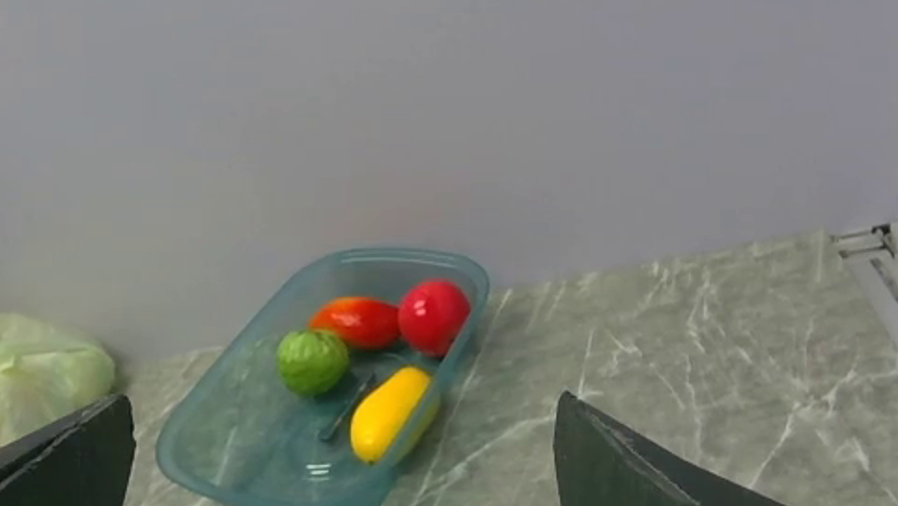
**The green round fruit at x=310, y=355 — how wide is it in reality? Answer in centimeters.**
7.3 cm.

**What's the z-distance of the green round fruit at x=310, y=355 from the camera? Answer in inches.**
30.0 in.

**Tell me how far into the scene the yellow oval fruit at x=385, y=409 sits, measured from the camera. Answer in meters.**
0.679 m.

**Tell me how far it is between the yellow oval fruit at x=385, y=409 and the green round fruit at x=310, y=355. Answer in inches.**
4.8 in.

